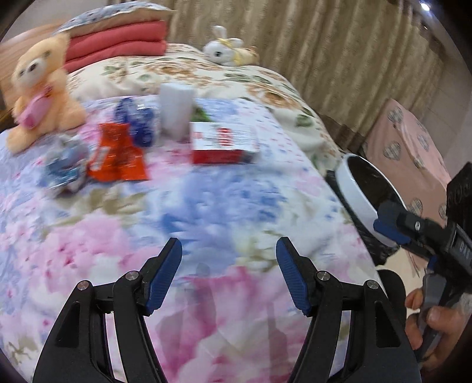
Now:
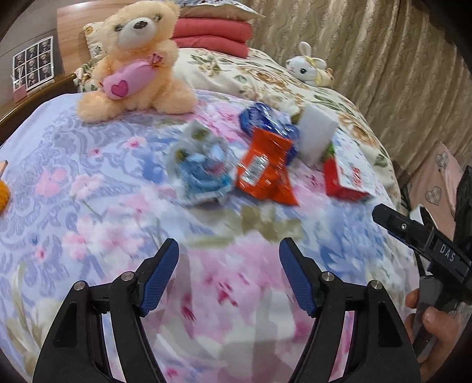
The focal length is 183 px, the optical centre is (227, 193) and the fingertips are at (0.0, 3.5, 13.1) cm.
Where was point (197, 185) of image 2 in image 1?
[59, 180]
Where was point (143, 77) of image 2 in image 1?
[41, 107]
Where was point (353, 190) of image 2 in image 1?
[217, 151]
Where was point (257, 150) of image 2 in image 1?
[102, 141]
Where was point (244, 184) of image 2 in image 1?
[93, 172]
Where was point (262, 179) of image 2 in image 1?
[105, 164]
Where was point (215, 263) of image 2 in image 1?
[67, 236]
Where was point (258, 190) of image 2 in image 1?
[103, 174]
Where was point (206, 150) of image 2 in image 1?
[63, 154]
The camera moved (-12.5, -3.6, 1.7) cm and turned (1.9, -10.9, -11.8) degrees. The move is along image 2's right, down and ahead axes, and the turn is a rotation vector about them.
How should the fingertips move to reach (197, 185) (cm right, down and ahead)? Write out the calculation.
In image 1: (59, 180)
Lens distortion: too large to triangulate
Depth ≈ 14.4 cm
Right of the camera = (x - centre x) × depth / focal length = (197 - 227) × 14.4 / 183 = -2.4 cm
Down from the camera = (y - centre y) × depth / focal length = (185 - 193) × 14.4 / 183 = -0.6 cm
Offset = (right, down, depth) - fingertips = (-2.4, -0.6, 14.4) - (0.0, 3.5, 13.1) = (-2.4, -4.1, 1.3) cm
Would the fingertips close on that exact spot? no
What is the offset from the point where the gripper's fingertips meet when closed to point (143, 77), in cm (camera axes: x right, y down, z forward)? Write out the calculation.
In image 1: (41, 107)
Lens distortion: too large to triangulate
Depth ≈ 19.1 cm
Right of the camera ≈ -11.3 cm
Down from the camera ≈ -15.8 cm
Offset = (right, down, depth) - fingertips = (-11.3, -15.8, 19.1) - (0.0, 3.5, 13.1) = (-11.3, -19.3, 6.0) cm
Would the fingertips close on that exact spot? no
